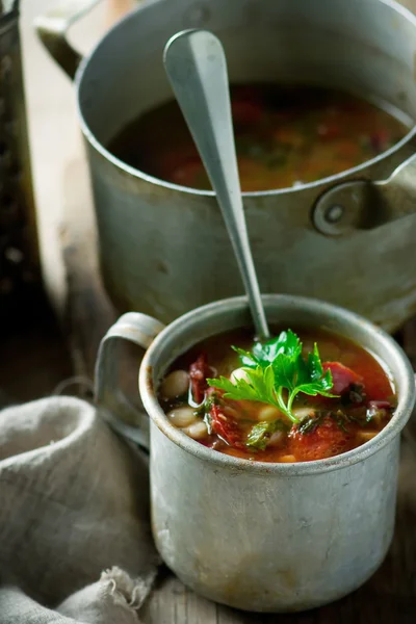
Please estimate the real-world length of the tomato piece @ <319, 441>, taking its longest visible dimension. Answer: 2.2 centimetres
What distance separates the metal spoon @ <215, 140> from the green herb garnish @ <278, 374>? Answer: 9.3 centimetres
